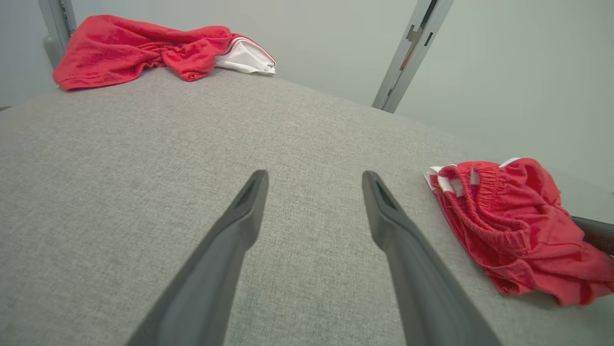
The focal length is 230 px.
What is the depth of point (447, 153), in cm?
35.5
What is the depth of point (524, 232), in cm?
17.6
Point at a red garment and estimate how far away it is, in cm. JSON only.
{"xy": [118, 46], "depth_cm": 30.2}
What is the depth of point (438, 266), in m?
0.062
